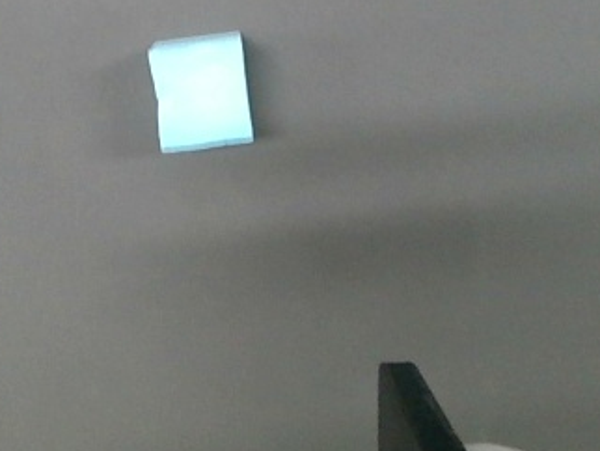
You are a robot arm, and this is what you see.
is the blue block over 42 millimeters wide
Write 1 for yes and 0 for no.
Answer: 1
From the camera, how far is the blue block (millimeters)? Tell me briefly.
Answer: 446 millimeters.
